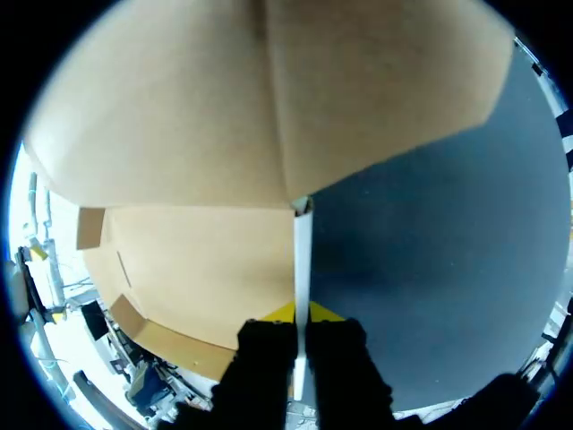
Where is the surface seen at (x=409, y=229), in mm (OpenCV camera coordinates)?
(86, 0, 128)

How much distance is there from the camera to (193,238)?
11.1 centimetres

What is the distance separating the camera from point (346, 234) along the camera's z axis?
0.144 meters

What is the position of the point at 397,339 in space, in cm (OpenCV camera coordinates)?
(9.2, 10.4, 13.8)

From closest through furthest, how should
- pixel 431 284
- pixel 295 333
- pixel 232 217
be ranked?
pixel 295 333 → pixel 232 217 → pixel 431 284

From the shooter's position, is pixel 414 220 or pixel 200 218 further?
pixel 414 220

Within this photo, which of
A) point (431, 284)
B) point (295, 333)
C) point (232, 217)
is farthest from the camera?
point (431, 284)

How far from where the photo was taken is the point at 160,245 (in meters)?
0.115

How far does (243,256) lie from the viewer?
0.111m

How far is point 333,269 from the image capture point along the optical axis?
15.0 cm

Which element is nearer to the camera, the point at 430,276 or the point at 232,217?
the point at 232,217

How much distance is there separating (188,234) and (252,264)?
4.9 cm

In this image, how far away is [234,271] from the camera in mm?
114

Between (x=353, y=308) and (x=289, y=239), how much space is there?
0.303ft

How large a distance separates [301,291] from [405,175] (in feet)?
0.381

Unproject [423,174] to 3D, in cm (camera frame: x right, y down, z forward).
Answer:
(9.8, -4.4, 11.9)

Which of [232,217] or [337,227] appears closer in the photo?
[232,217]

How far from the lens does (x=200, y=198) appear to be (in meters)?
0.103

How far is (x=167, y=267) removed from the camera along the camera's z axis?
121mm

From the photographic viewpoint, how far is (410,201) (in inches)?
4.94

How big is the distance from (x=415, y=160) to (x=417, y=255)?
75 millimetres

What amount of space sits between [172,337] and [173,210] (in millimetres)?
140
